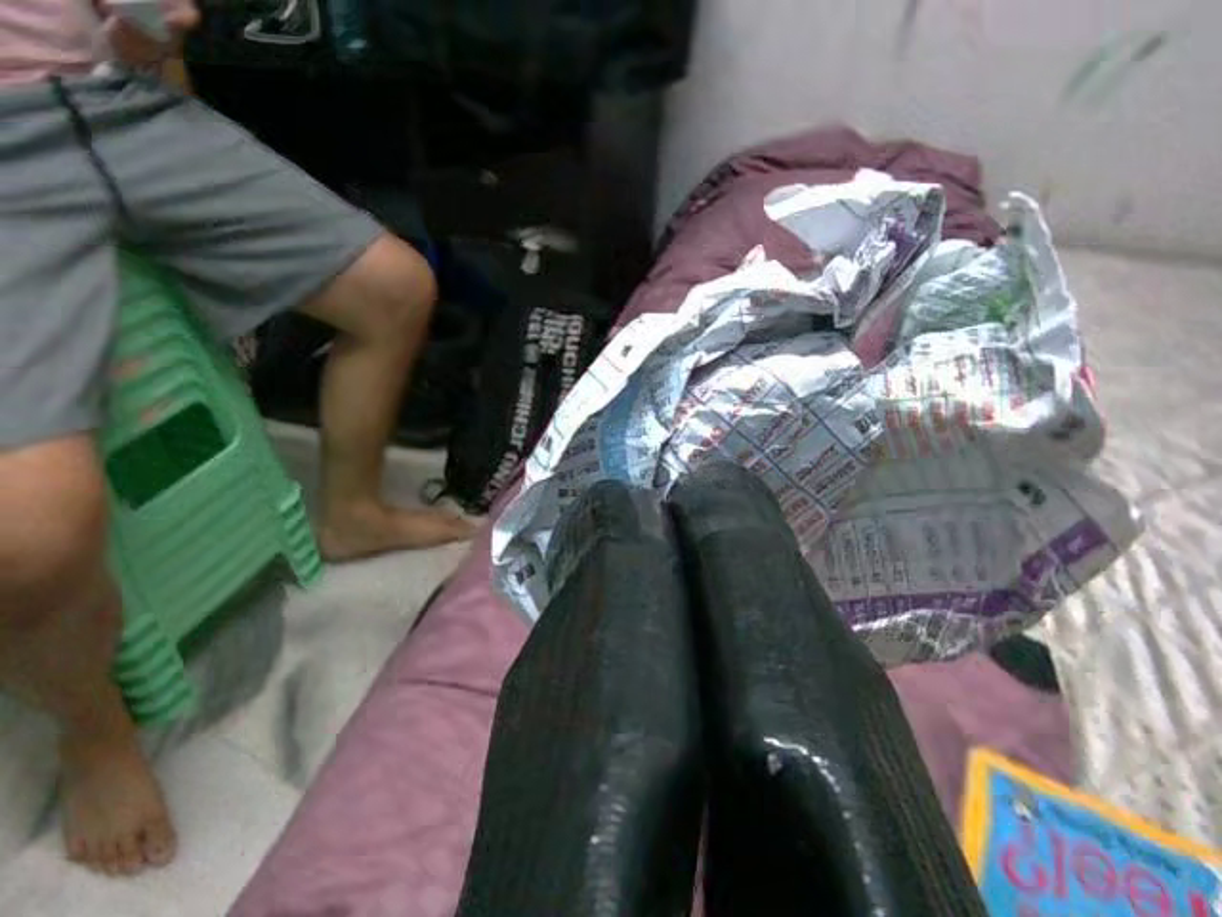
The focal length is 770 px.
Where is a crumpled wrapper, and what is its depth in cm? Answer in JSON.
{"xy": [858, 411], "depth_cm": 12.8}
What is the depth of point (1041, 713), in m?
0.50
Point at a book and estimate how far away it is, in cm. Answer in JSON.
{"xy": [1070, 849], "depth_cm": 41.3}
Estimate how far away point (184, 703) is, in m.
0.94
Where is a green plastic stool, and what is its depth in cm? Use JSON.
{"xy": [180, 497], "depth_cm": 90.0}
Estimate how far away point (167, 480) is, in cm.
89.8
